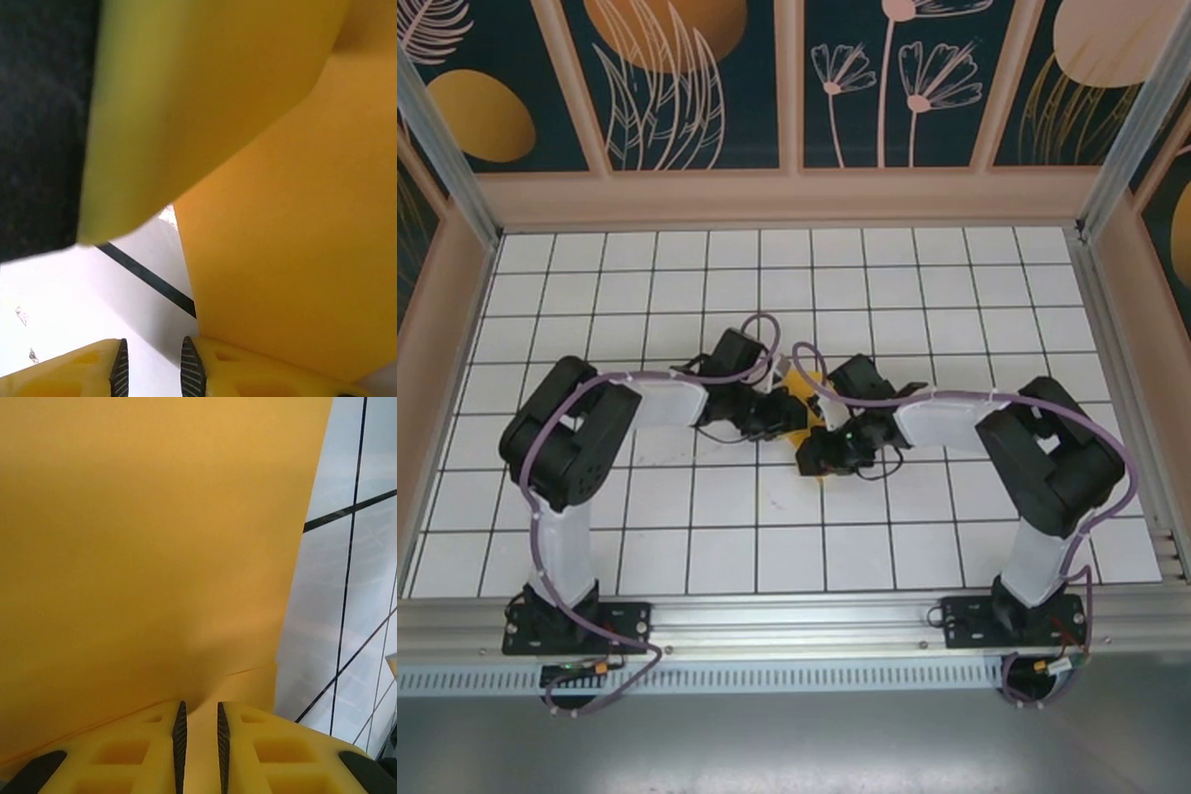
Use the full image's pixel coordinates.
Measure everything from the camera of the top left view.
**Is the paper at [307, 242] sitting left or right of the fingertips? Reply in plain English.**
To line up with the paper at [307, 242], the gripper must shift right.

